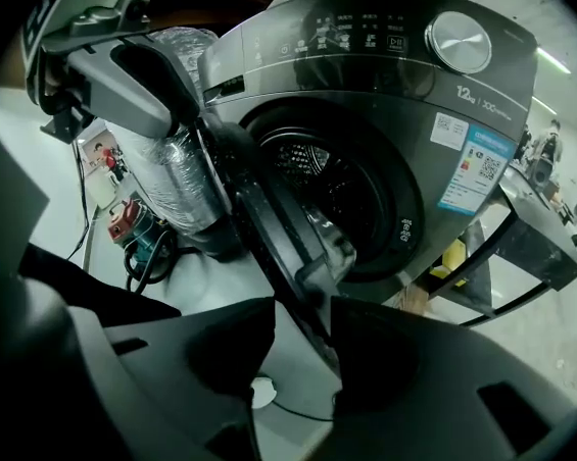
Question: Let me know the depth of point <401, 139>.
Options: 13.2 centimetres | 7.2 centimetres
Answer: 13.2 centimetres

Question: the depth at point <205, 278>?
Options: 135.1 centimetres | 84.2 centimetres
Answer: 84.2 centimetres

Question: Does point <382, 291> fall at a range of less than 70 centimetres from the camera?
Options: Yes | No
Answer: Yes

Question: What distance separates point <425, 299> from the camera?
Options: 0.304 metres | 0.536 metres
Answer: 0.536 metres

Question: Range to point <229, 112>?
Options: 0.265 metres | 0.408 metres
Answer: 0.265 metres

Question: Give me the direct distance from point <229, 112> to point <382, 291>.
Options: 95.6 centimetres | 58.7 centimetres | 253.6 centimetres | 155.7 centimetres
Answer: 58.7 centimetres

